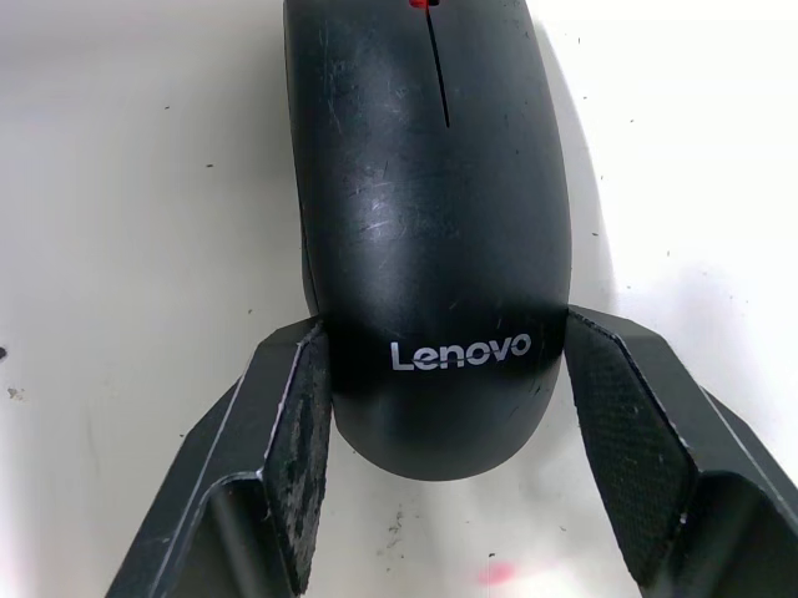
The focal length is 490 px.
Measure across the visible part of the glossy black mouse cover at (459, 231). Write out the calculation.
Real size: about 5.5 cm
Edges: (303, 245), (568, 222)
Apparent size = sqrt((568 - 303)^2 + (245 - 222)^2) = 266 px
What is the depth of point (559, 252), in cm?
9.7
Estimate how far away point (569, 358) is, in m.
0.10
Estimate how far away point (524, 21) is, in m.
0.10
